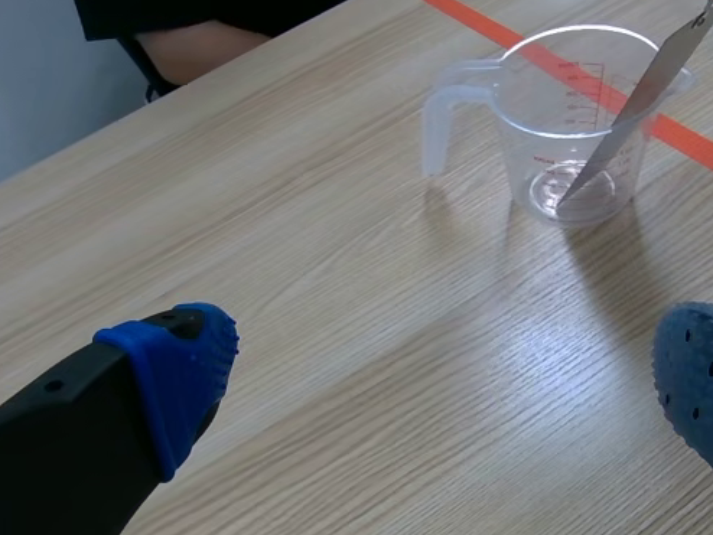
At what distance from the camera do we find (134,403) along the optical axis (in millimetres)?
89

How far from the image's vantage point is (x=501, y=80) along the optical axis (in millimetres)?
337

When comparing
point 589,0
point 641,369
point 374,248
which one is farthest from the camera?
point 589,0

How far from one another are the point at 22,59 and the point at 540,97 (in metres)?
0.670

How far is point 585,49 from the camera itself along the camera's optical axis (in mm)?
324

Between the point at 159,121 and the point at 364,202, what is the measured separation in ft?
0.831

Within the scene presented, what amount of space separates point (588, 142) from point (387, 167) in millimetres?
176

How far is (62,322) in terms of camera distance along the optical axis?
41.5cm

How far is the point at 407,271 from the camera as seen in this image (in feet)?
1.174

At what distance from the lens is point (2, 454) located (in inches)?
2.63

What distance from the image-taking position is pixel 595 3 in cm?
48.4

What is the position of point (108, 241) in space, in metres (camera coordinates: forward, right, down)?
(0.459, -0.192, -0.020)

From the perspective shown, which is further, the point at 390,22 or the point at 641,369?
the point at 390,22

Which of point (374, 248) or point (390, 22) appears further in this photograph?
point (390, 22)

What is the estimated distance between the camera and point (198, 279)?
405 millimetres

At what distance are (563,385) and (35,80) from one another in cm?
75.9

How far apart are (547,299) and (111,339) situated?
0.271m

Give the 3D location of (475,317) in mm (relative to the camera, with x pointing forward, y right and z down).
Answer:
(323, 69, 29)

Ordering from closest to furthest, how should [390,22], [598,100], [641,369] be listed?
[641,369], [598,100], [390,22]

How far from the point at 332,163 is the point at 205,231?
0.356 ft

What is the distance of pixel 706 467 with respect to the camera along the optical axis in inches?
9.41

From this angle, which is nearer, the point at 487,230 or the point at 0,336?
the point at 487,230

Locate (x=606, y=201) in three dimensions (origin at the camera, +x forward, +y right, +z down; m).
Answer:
(0.323, 0.146, -0.039)
